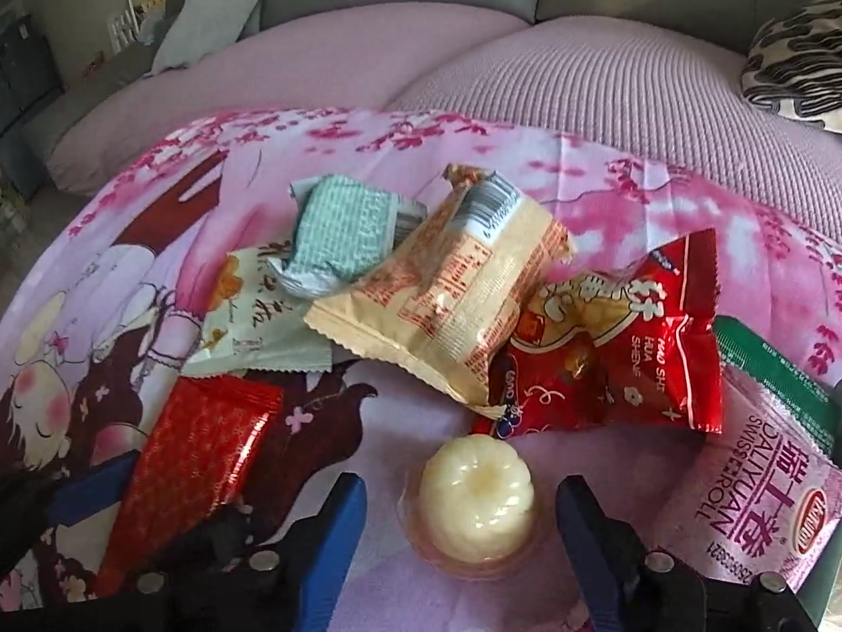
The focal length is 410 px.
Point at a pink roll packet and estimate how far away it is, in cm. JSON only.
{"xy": [757, 491], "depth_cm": 8.1}
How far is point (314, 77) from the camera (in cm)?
38.7
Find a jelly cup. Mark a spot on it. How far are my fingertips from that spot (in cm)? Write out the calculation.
Where the fingertips would meet: at (460, 487), depth ~ 12.9 cm
Jelly cup: at (480, 504), depth ~ 9.6 cm
Ahead = object depth - fingertip depth = 9.6 - 12.9 = -3.3 cm
Right of the fingertips ~ 0.5 cm
Down from the fingertips ~ -0.5 cm
Distance = sqrt(ahead**2 + right**2 + down**2) = sqrt((-3.3)**2 + 0.5**2 + (-0.5)**2) = 3.4 cm
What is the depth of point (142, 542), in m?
0.111
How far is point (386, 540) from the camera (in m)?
0.121
